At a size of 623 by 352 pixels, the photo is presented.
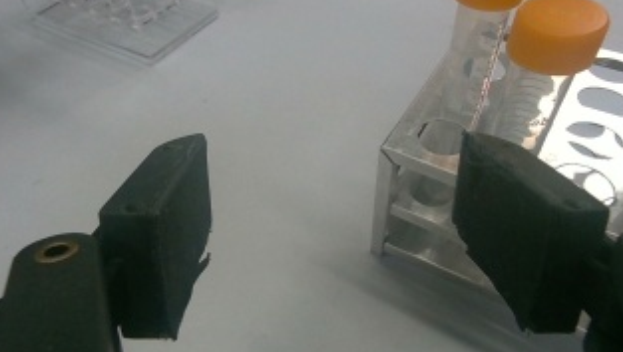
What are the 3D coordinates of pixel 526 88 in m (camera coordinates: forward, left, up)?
(0.116, -0.057, 0.023)

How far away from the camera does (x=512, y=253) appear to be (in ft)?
0.27

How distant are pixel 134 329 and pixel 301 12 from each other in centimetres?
33.2

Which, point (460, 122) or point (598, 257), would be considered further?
point (460, 122)

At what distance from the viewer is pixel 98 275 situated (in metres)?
0.06

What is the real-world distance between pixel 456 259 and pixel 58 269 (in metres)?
0.17

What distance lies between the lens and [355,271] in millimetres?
205

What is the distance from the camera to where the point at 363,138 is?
0.26m

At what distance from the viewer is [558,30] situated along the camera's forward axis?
10.1cm

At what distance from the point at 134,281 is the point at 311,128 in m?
0.20

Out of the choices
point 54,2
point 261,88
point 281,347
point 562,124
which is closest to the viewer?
point 562,124

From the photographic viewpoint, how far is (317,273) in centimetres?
20.5

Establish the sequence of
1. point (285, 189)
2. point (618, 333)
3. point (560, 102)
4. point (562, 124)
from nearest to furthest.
point (618, 333) < point (560, 102) < point (562, 124) < point (285, 189)

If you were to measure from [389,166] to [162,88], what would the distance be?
203mm

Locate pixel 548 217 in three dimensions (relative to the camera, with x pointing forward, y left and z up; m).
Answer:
(0.072, -0.039, -0.007)

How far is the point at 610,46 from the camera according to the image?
1.025 ft

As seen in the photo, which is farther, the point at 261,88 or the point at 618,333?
the point at 261,88

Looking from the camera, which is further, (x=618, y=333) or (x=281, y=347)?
(x=281, y=347)

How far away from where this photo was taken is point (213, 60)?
322 millimetres

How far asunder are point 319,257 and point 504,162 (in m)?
0.14

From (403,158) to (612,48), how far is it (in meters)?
0.26

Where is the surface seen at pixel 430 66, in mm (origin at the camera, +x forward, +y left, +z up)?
(306, -84, 77)

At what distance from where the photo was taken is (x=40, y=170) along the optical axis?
255 millimetres
